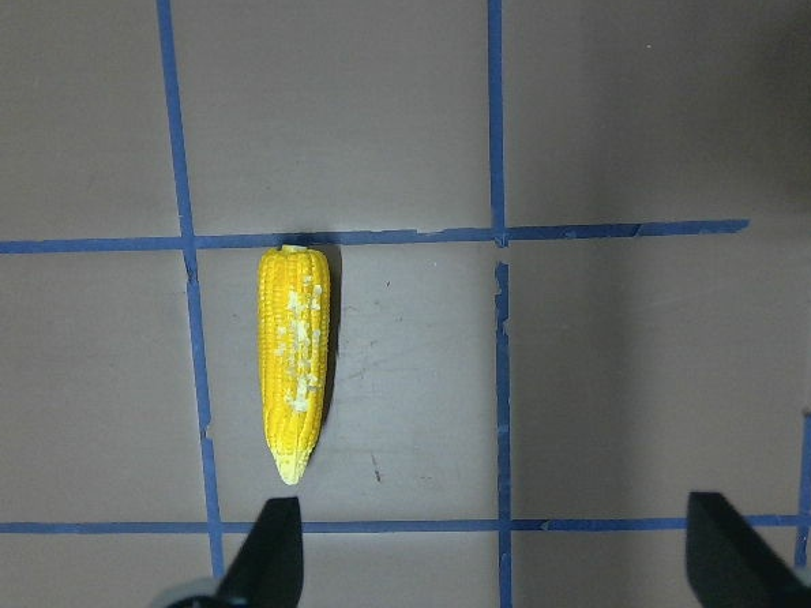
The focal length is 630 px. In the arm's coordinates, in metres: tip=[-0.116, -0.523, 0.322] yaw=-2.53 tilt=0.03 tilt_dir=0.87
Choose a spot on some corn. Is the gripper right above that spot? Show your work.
Corn: at (292, 274)
Going straight down, the gripper lands at: (470, 306)
Offset right in the image ≈ -0.125 m
Offset up in the image ≈ 0.032 m
Image right, in the arm's axes = (cos(yaw), sin(yaw)) = (cos(-2.53), sin(-2.53)) = (-0.819, -0.574)
Image up, in the arm's axes = (-sin(yaw), cos(yaw)) = (0.574, -0.819)
Move = offset right × image right + offset up × image up = -0.125 × (-0.819, -0.574) + 0.032 × (0.574, -0.819) = (0.121, 0.046) m
Target = tip + move = (-0.116, -0.523) + (0.121, 0.046) = (0.005, -0.477) m
Distance to move = √(0.121² + 0.046²) = 0.129 m
Lined up (within 0.02 m)? 0.129 ≥ 0.02, so no
